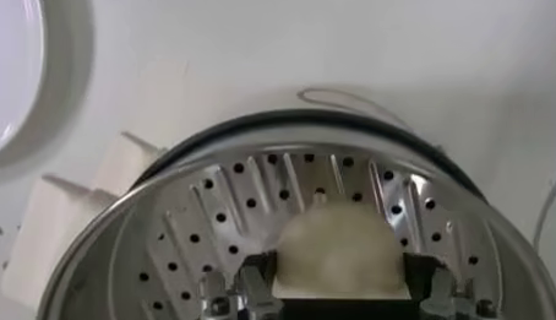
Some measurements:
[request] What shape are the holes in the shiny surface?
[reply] Round
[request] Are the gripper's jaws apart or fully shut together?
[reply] Apart
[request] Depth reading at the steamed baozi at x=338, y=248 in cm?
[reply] Close to 22.8 centimeters.
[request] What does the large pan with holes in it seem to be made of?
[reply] Shiny metal
